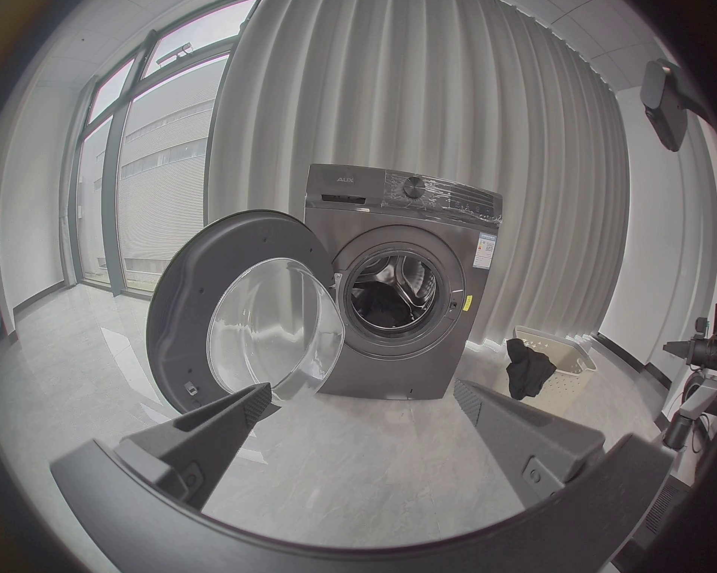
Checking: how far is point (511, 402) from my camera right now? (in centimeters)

6.1

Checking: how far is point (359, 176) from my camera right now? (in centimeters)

47.6

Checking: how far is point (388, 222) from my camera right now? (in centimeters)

51.7

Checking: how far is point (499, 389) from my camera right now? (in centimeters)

68.5

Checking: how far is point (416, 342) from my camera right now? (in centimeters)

64.7

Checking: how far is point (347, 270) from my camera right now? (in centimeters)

57.4

